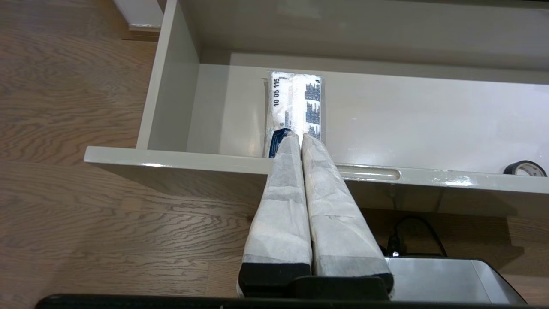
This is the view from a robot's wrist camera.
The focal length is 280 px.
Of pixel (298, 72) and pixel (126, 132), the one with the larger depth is pixel (126, 132).
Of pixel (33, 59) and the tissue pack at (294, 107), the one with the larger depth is pixel (33, 59).
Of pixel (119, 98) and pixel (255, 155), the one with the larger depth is pixel (119, 98).
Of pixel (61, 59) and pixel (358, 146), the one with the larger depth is pixel (61, 59).
